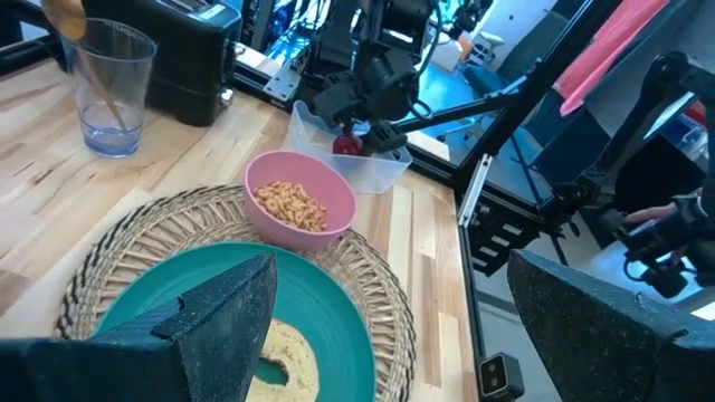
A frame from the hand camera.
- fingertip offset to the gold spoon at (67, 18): left by 28cm, up by 10cm, forward by 27cm
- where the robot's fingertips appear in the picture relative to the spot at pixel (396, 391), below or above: above
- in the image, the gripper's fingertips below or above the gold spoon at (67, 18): below
